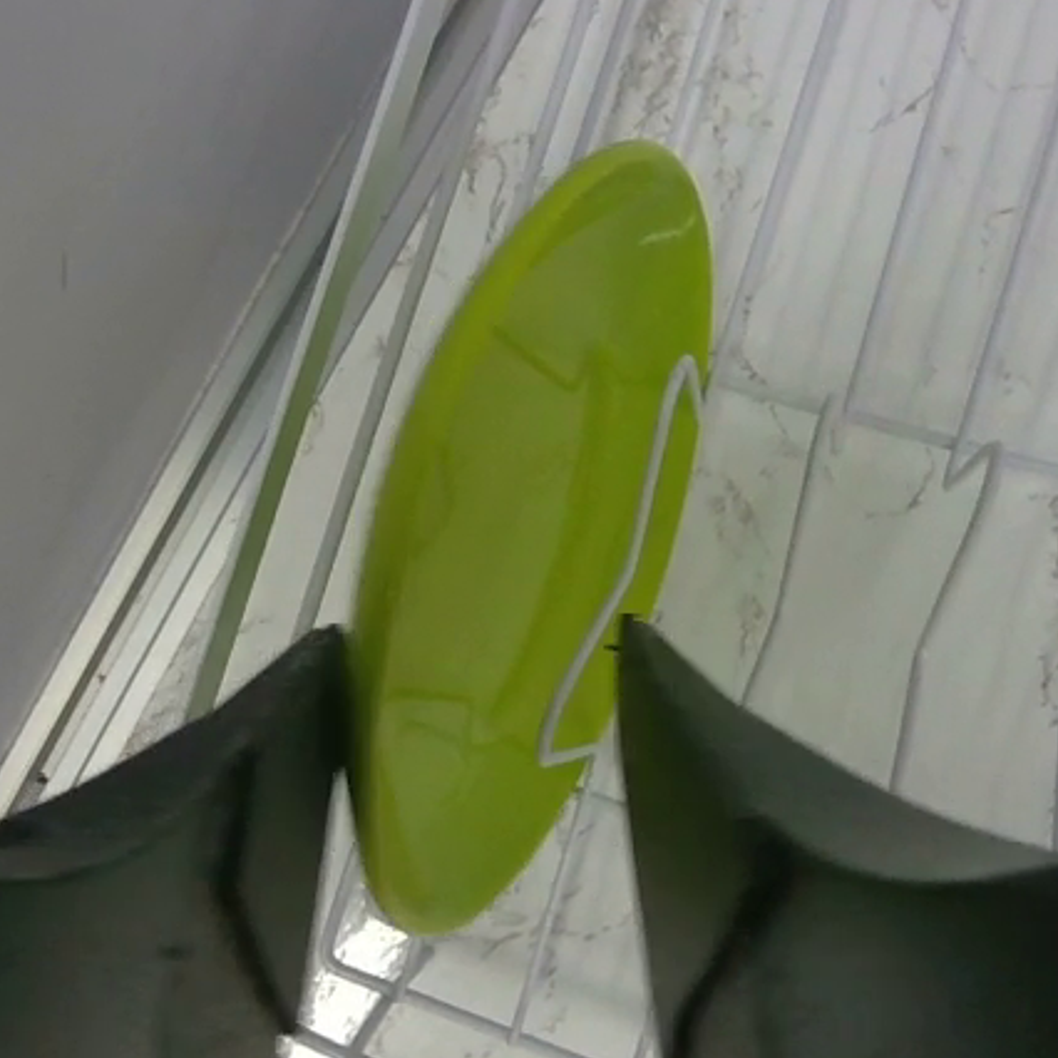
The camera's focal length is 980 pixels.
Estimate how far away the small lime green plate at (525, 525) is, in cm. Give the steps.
True size ~ 13.4 cm
Edges: (401, 927), (643, 142)
Size in the image = sqrt((643 - 401)**2 + (927 - 142)**2) = 821 px
Depth = focal length * true size / size in the image = 980 * 13.4 / 821 = 16.0 cm
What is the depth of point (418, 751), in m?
0.147
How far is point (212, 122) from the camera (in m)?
0.260
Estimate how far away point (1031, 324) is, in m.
0.255
